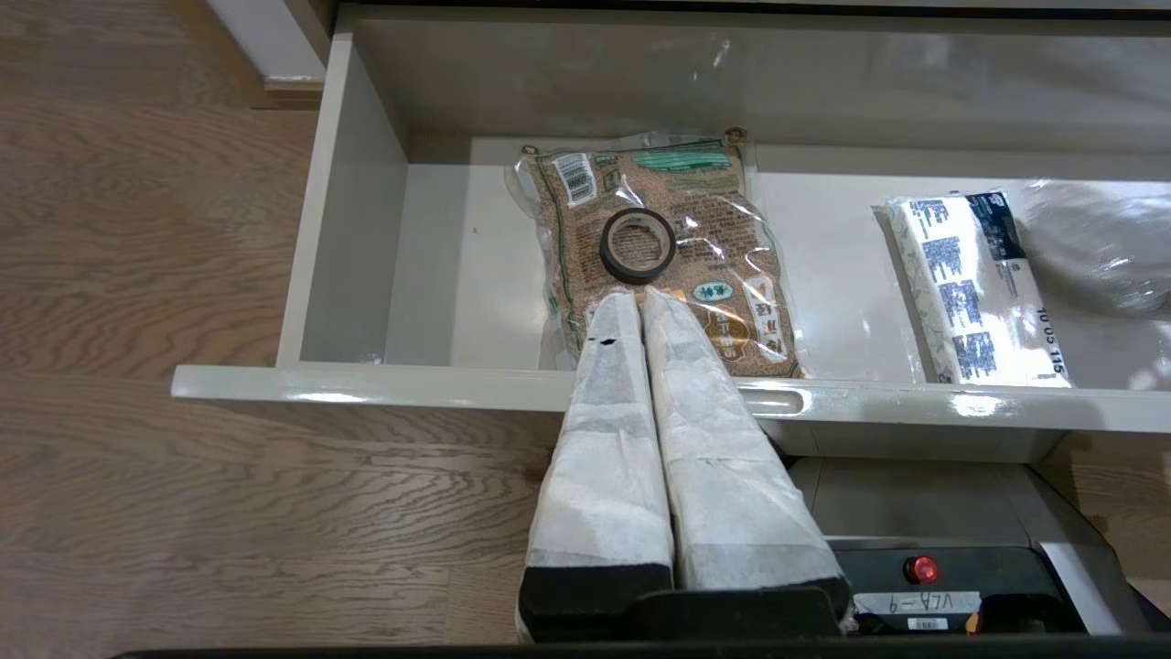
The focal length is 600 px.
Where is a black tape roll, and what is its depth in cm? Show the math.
Position in the image: (628, 273)
Edges: (600, 246), (675, 246)
Size in pixels = 675 − 600 = 75 px
True size ≈ 6.4 cm
Depth = focal length × true size / size in pixels = 600 × 6.4 / 75 = 51.2 cm
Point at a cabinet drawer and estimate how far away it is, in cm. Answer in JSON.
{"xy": [888, 106], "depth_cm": 52.3}
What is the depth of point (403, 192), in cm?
57.7
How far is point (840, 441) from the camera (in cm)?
36.8
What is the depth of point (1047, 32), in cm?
43.1
